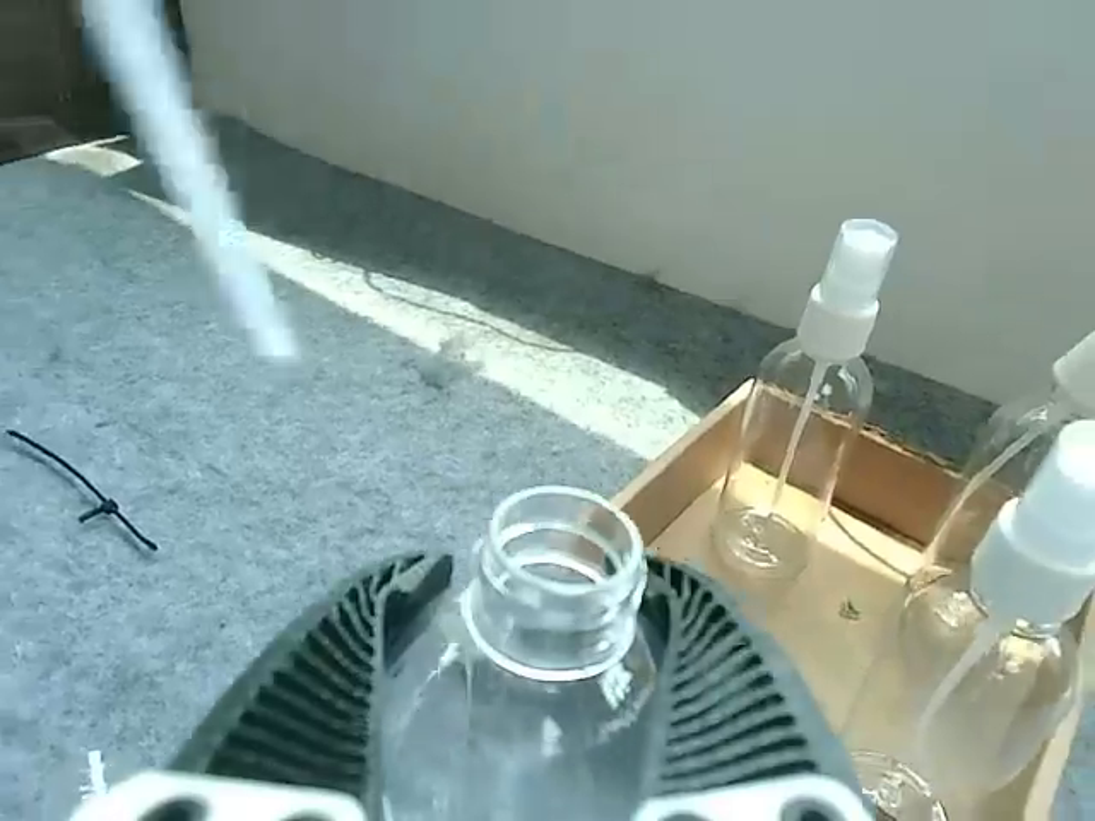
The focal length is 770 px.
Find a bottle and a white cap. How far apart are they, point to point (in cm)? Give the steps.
Bottle: pixel (515, 702), depth ≈ 9.9 cm
White cap: pixel (842, 308), depth ≈ 24.5 cm
Difference across the image ≈ 11.7 cm
Depth difference = 24.5 - 9.9 = 14.6 cm
Distance = √(difference across the image² + depth difference²) = √(11.7² + 14.6²) = 18.7 cm
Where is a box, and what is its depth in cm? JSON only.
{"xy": [895, 491], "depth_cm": 32.9}
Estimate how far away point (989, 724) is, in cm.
18.2
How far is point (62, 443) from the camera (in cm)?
34.4
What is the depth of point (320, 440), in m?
0.358
